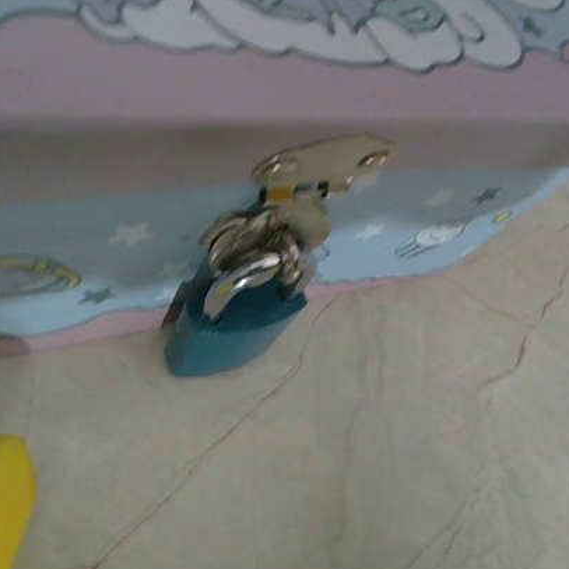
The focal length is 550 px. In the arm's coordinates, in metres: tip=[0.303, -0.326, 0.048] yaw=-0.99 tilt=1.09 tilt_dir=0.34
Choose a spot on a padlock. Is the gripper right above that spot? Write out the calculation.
Padlock: pixel (236, 326)
Going straight down, the gripper lands at: (250, 492)
Error right in the picture ≈ -0.013 m
Error up in the picture ≈ 0.024 m
Picture right, in the arm's axes = (cos(yaw), sin(yaw)) = (cos(-0.99), sin(-0.99)) = (0.549, -0.836)
Picture up, in the arm's axes = (-sin(yaw), cos(yaw)) = (0.836, 0.549)
Move = error right * picture right + error up * picture up = -0.013 * (0.549, -0.836) + 0.024 * (0.836, 0.549) = (0.013, 0.024) m
New position = tip + move = (0.303, -0.326) + (0.013, 0.024) = (0.316, -0.302) m
Length of the move = sqrt(0.013^2 + 0.024^2) = 0.027 m
Lined up (within 0.02 m)? 0.027 >= 0.02, so no
